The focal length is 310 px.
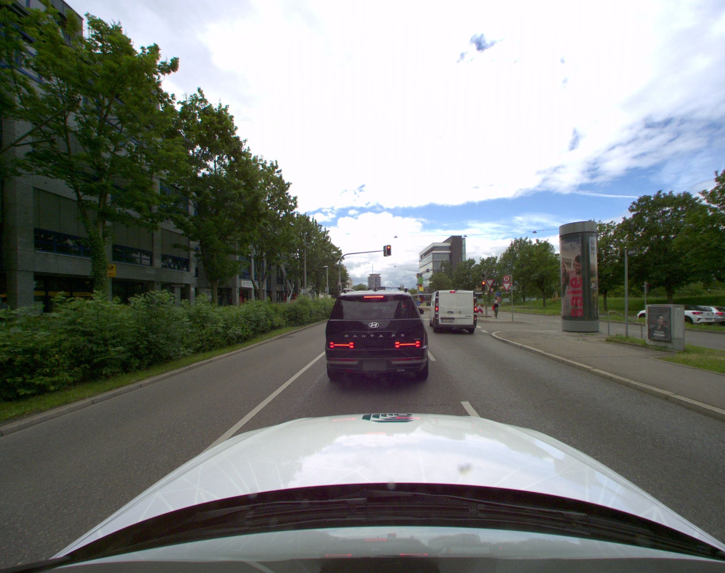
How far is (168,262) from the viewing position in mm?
23119

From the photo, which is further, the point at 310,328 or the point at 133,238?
the point at 133,238

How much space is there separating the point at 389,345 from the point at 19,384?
5964mm

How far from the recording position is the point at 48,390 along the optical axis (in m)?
5.49

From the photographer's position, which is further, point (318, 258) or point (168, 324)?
point (318, 258)

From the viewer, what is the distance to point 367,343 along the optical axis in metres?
4.96

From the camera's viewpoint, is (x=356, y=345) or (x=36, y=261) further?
(x=36, y=261)

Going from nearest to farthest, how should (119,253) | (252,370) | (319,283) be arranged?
1. (252,370)
2. (119,253)
3. (319,283)

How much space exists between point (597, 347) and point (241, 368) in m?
9.57

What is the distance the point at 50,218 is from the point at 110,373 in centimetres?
1363

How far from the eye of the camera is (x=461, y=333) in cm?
1312

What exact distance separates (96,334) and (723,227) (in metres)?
36.8

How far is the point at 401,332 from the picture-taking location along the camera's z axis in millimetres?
4991

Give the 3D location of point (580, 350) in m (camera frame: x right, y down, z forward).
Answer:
(5.81, 1.69, 7.65)

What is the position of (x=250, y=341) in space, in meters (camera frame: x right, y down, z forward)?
(-4.34, 2.16, 12.25)

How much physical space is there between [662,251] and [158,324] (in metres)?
43.7

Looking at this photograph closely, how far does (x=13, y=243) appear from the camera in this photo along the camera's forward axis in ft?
45.9

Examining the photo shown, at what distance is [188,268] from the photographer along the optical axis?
82.8 feet

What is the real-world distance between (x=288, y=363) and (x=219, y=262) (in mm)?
16361

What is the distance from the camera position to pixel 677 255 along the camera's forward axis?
2958 centimetres

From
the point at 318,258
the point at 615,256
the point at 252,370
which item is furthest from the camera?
the point at 318,258

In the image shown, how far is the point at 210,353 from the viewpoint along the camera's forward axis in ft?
31.0

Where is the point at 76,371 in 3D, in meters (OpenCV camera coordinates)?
(-5.18, 1.54, 5.89)
